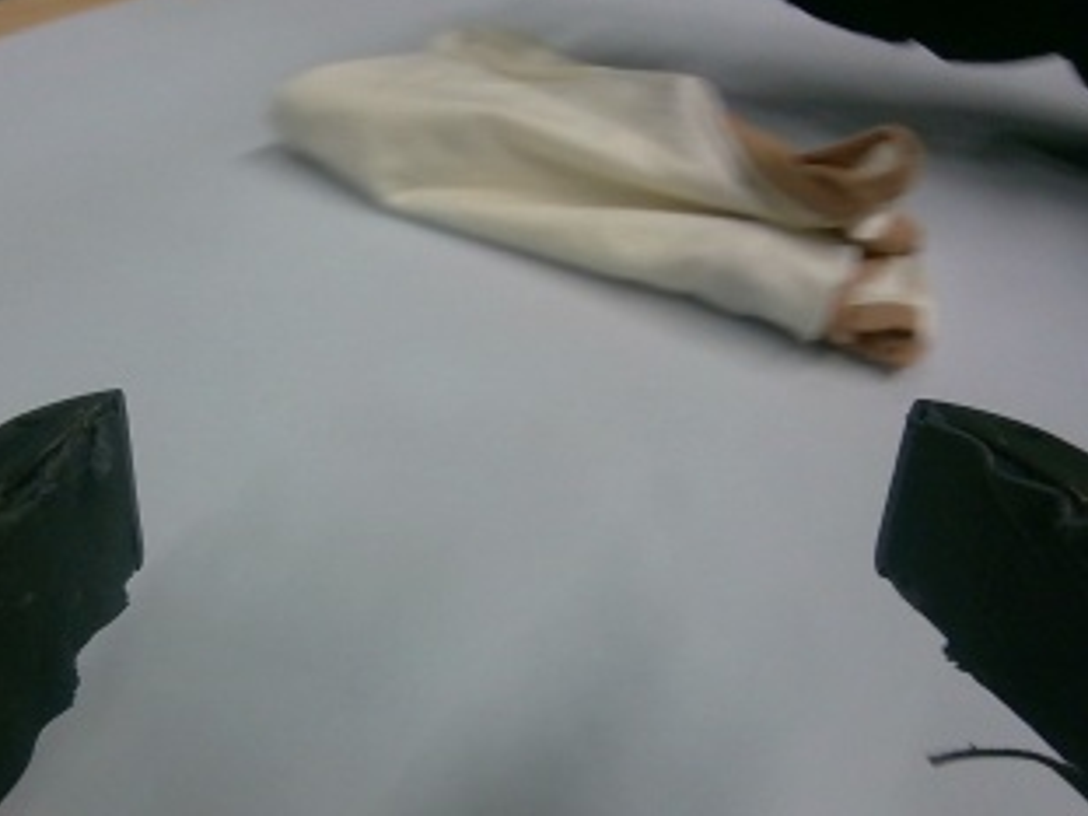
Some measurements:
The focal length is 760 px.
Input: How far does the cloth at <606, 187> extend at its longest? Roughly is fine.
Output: 9 inches
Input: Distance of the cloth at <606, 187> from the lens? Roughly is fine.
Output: 11 inches
